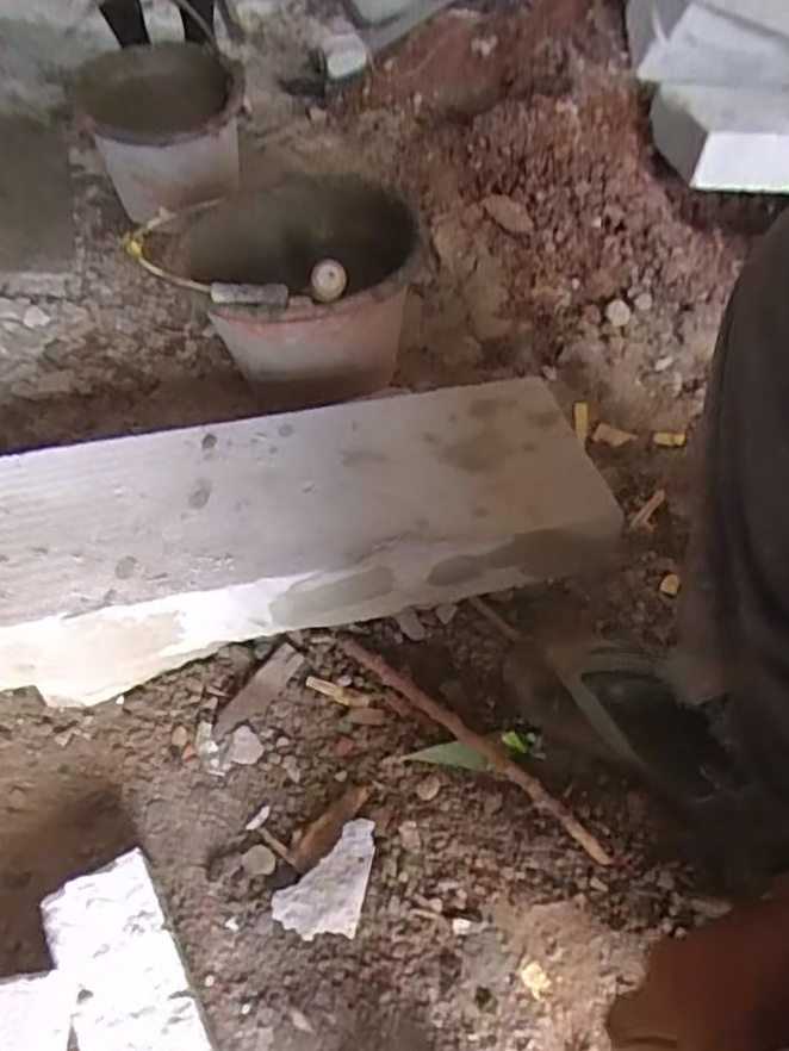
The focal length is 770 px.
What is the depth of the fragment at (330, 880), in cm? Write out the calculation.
Opposite edges: (351, 821), (351, 939)
Real span: about 9.0 cm
Apparent span = 939 - 821 = 118 px
Depth = focal length * real span / apparent span = 770 * 9.0 / 118 = 58.7 cm
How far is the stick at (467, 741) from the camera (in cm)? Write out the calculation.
Opposite edges: (347, 637), (609, 855)
Real span: about 29.5 cm
Apparent span = sqrt((609 - 347)^2 + (855 - 637)^2) = 341 px
Depth = focal length * real span / apparent span = 770 * 29.5 / 341 = 66.6 cm
